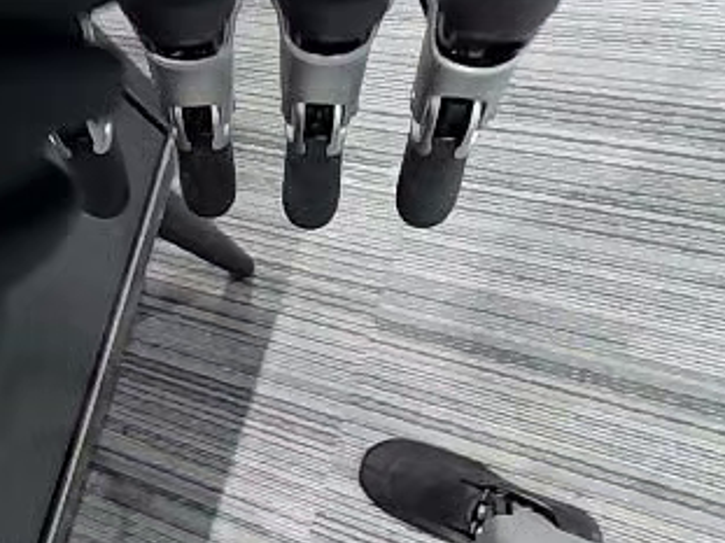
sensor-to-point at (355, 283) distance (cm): 63.1
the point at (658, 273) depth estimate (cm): 58.4
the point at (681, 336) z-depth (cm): 57.0
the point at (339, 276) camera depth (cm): 63.6
